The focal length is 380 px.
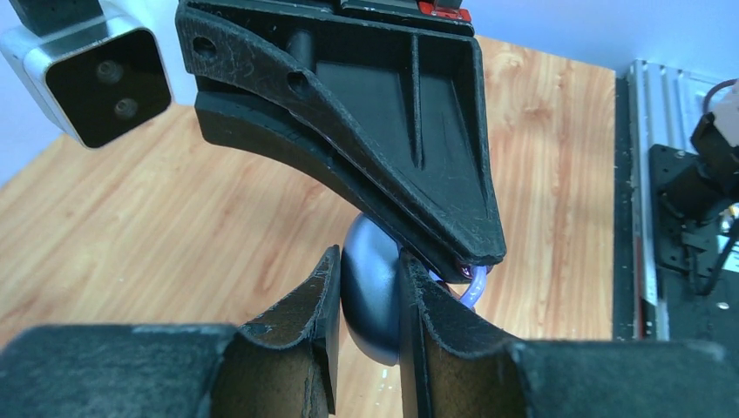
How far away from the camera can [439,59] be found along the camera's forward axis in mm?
133

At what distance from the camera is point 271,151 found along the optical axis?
144 millimetres

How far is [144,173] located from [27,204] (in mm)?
126

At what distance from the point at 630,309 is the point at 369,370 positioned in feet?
0.968

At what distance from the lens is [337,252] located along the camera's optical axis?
5.42 inches

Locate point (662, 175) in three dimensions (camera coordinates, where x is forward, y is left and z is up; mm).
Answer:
(498, -383, 50)

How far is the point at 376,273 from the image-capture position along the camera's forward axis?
13.0 cm

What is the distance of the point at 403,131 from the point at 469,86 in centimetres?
2.9

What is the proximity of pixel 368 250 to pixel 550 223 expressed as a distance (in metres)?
0.389

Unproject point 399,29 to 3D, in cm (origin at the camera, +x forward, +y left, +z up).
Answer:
(12.5, -0.8, 6.1)

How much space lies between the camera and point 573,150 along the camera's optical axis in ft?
1.731

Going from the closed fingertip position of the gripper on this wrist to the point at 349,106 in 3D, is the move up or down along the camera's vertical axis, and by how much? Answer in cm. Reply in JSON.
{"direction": "up", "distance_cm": 5.2}

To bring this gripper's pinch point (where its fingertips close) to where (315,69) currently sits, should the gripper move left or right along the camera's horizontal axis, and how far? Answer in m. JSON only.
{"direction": "left", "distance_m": 0.019}

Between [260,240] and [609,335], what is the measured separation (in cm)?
38.8

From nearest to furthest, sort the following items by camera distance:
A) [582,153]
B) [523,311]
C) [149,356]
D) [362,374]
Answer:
[149,356] → [362,374] → [523,311] → [582,153]

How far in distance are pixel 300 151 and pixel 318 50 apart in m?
0.035

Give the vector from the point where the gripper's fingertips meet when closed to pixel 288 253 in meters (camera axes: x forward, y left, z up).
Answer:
(0.268, 0.095, -0.028)

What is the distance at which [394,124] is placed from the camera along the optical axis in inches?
4.91

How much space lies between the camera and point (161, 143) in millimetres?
489

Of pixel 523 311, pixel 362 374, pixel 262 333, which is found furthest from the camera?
pixel 523 311

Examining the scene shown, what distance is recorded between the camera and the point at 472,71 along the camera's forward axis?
12.9cm

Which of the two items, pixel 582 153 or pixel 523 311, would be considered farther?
pixel 582 153

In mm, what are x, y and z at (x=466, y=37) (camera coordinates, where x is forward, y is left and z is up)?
(130, -31, 61)

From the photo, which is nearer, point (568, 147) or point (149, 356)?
point (149, 356)

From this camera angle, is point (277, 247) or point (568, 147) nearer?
point (277, 247)

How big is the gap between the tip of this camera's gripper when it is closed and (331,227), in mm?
293

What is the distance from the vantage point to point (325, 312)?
8.7cm
